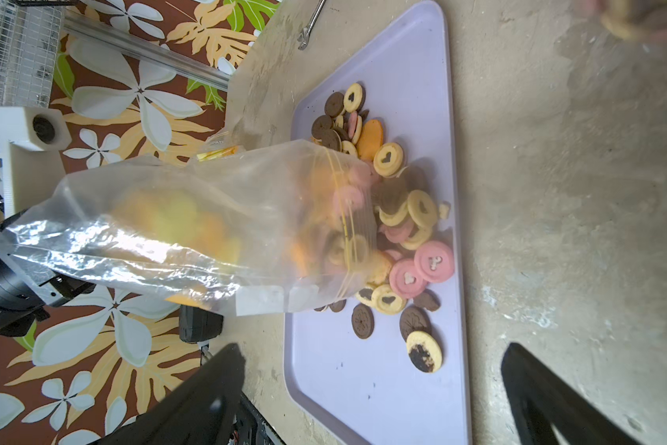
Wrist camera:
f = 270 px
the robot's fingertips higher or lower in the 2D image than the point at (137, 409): Higher
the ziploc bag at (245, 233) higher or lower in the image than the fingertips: Higher
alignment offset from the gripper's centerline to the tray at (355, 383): 0.02 m to the left; 0.18 m down
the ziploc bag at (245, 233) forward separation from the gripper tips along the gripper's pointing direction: 0.09 m
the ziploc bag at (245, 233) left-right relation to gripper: Left
